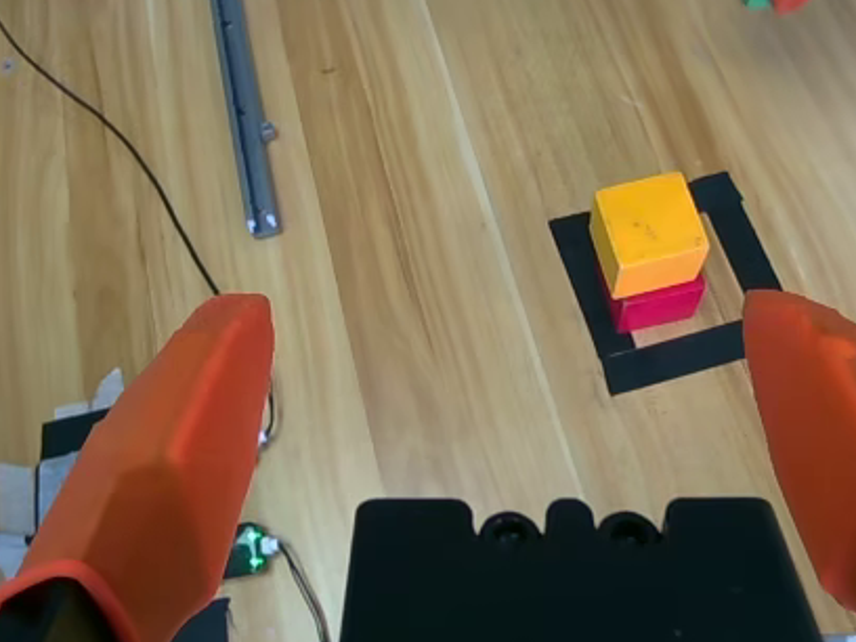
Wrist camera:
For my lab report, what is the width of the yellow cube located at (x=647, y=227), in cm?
5 centimetres

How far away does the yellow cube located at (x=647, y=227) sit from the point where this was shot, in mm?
352 millimetres

